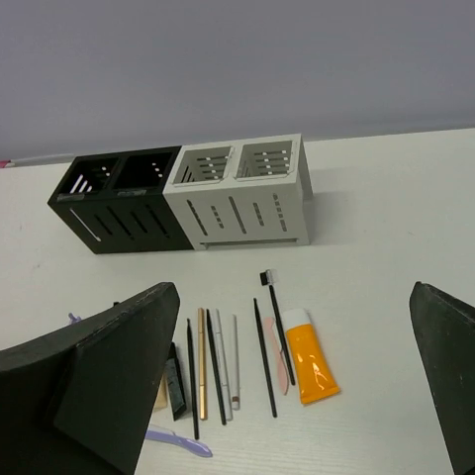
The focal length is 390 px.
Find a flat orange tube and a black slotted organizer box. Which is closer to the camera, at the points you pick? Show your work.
Flat orange tube: at (309, 367), depth ≈ 46.0 cm
Black slotted organizer box: at (122, 198), depth ≈ 54.7 cm
Depths: 46.0 < 54.7
Closer to the camera: flat orange tube
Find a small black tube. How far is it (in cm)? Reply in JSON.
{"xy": [176, 381], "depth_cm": 47.6}
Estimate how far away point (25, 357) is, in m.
0.08
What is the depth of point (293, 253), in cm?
59.1
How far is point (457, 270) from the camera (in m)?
0.52
